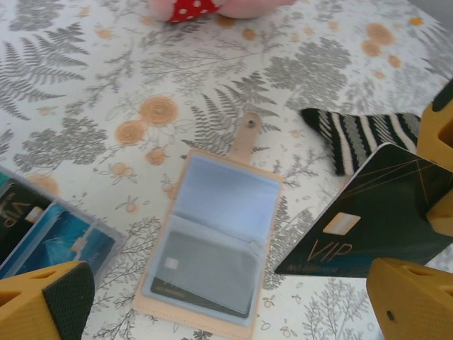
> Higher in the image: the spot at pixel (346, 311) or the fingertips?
the fingertips
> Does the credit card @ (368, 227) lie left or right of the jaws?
right
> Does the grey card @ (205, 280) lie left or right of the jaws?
left
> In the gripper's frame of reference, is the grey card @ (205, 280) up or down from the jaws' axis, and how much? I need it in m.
down by 0.119 m
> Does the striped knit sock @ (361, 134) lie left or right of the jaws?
right
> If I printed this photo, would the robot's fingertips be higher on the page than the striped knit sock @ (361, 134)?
no
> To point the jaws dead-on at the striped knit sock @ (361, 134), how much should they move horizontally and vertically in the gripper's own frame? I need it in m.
right by 0.159 m, then down by 0.031 m
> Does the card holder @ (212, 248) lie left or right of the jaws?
left
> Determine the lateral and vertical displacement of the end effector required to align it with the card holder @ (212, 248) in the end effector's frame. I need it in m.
left by 0.013 m, then down by 0.102 m
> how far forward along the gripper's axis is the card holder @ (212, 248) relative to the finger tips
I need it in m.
0.130 m
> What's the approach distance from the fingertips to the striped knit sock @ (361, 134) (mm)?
247 mm
